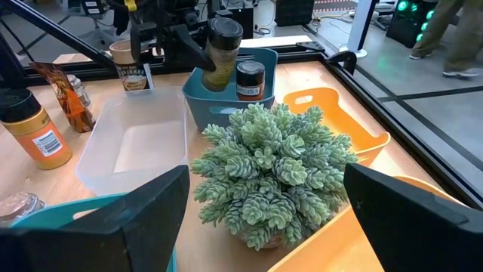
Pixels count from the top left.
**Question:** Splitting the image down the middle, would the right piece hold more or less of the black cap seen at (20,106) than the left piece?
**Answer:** Less.

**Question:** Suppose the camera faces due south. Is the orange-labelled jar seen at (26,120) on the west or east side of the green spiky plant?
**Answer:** East.

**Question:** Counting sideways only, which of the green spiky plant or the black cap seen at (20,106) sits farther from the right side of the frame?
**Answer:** The black cap.

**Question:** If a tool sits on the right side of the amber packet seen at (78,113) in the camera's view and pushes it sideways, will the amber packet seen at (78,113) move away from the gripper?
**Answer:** Yes.

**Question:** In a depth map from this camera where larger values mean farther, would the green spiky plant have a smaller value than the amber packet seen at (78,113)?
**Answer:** Yes.

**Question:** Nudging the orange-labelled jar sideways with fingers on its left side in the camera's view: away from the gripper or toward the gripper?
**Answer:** Toward the gripper.

